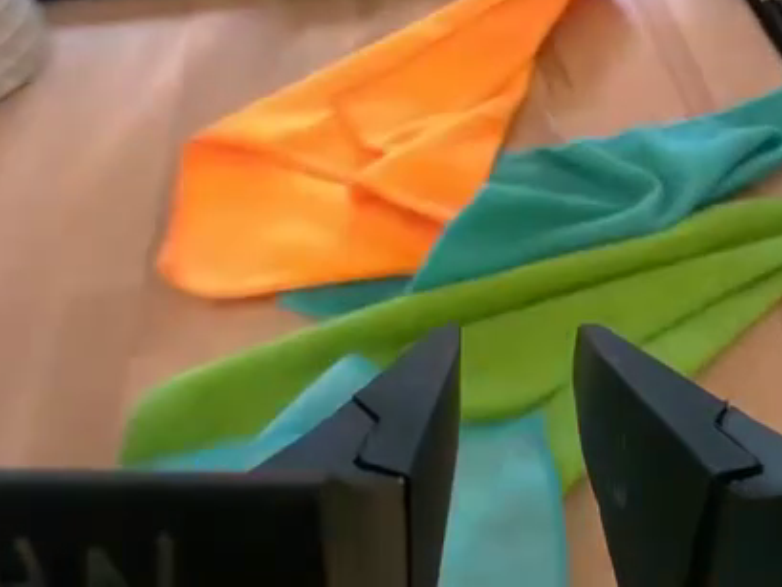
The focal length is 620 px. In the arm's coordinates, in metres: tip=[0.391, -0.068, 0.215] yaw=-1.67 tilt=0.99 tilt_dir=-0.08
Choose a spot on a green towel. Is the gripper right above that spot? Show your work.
Green towel: at (515, 312)
Where the gripper would land: (503, 564)
Error right in the image: about 0.012 m
Error up in the image: about 0.131 m
Image right, in the arm's axes = (cos(yaw), sin(yaw)) = (cos(-1.67), sin(-1.67)) = (-0.099, -0.995)
Image up, in the arm's axes = (-sin(yaw), cos(yaw)) = (0.995, -0.099)
Move = error right * image right + error up * image up = 0.012 * (-0.099, -0.995) + 0.131 * (0.995, -0.099) = (0.129, -0.025) m
Goal = tip + move = (0.391, -0.068) + (0.129, -0.025) = (0.520, -0.093) m
Length of the move = sqrt(0.129^2 + (-0.025)^2) = 0.131 m
Lined up (within 0.02 m)? 0.131 >= 0.02, so no
